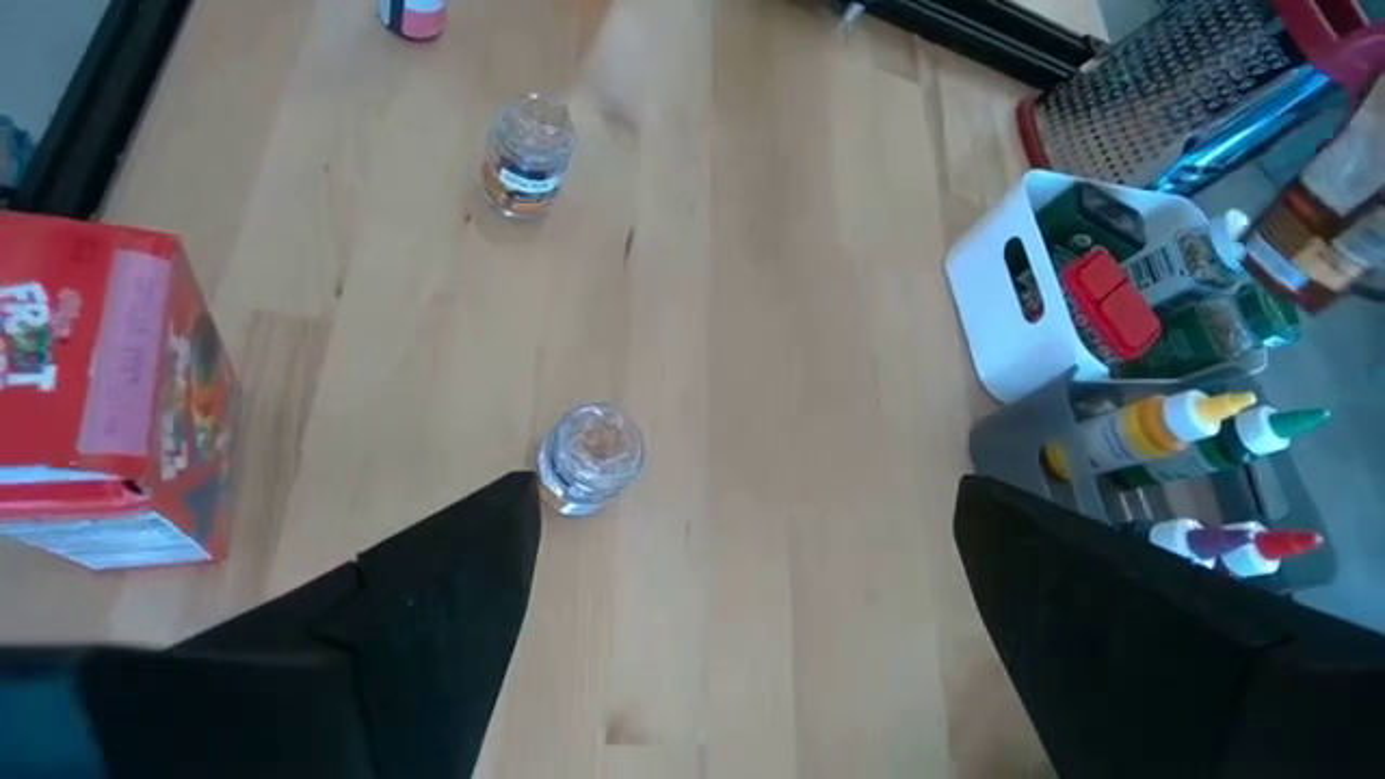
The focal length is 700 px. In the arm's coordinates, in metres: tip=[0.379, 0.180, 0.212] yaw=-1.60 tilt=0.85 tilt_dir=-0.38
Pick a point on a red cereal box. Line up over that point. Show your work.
Red cereal box: at (117, 379)
Where the gripper would land: (520, 631)
Offset right in the picture ~ -0.122 m
Offset up in the picture ~ 0.043 m
Picture right, in the arm's axes = (cos(yaw), sin(yaw)) = (cos(-1.60), sin(-1.60)) = (-0.029, -1.000)
Picture up, in the arm's axes = (-sin(yaw), cos(yaw)) = (1.000, -0.029)
Move = offset right * picture right + offset up * picture up = -0.122 * (-0.029, -1.000) + 0.043 * (1.000, -0.029) = (0.047, 0.121) m
Target = tip + move = (0.379, 0.180) + (0.047, 0.121) = (0.426, 0.301) m
Length of the move = sqrt(0.047**2 + 0.121**2) = 0.130 m
Already lined up (within 0.02 m)? 0.130 >= 0.02, so no
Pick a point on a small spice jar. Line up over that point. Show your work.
Small spice jar: at (531, 130)
Where the gripper would land: (520, 631)
Offset right in the picture ~ -0.026 m
Offset up in the picture ~ 0.216 m
Picture right, in the arm's axes = (cos(yaw), sin(yaw)) = (cos(-1.60), sin(-1.60)) = (-0.029, -1.000)
Picture up, in the arm's axes = (-sin(yaw), cos(yaw)) = (1.000, -0.029)
Move = offset right * picture right + offset up * picture up = -0.026 * (-0.029, -1.000) + 0.216 * (1.000, -0.029) = (0.217, 0.020) m
Target = tip + move = (0.379, 0.180) + (0.217, 0.020) = (0.596, 0.200) m
Length of the move = sqrt(0.217**2 + 0.020**2) = 0.218 m
Already lined up (within 0.02 m)? 0.218 >= 0.02, so no
